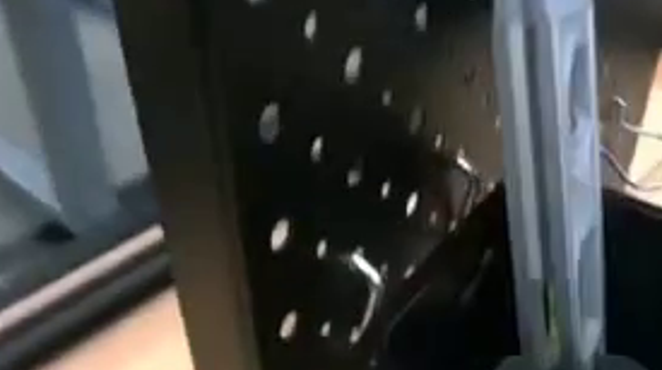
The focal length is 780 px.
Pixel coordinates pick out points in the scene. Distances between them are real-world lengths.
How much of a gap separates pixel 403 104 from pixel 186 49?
0.064 m

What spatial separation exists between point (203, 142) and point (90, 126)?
1.389 m

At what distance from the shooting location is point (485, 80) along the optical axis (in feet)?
0.679

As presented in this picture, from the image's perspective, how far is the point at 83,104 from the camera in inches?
56.74

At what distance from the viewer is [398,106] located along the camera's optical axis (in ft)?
0.576

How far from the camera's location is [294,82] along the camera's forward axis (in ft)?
0.473

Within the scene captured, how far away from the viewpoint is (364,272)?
0.610 feet

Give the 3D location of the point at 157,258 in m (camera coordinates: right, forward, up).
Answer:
(-0.087, 0.436, -0.039)

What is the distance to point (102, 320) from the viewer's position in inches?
16.39

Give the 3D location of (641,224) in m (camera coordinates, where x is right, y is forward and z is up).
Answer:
(0.083, 0.198, -0.010)

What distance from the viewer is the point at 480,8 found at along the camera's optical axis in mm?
191

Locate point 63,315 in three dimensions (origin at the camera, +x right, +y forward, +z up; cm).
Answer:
(-12.4, 40.7, -6.4)

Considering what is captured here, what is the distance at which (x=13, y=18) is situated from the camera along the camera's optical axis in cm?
135.3

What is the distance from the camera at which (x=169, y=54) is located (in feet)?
0.420
